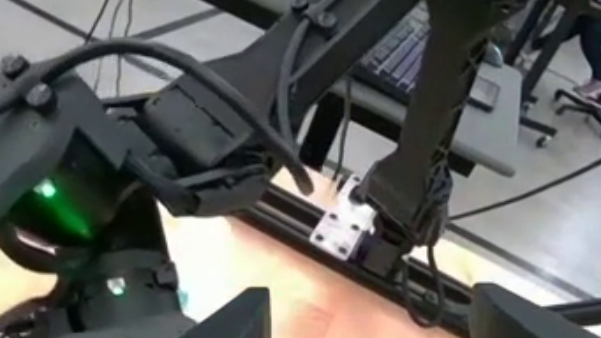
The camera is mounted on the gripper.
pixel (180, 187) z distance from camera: 0.274 m
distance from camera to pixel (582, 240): 2.837 m
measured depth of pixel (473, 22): 0.418 m
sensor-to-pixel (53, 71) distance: 0.242 m
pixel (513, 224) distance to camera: 2.751 m
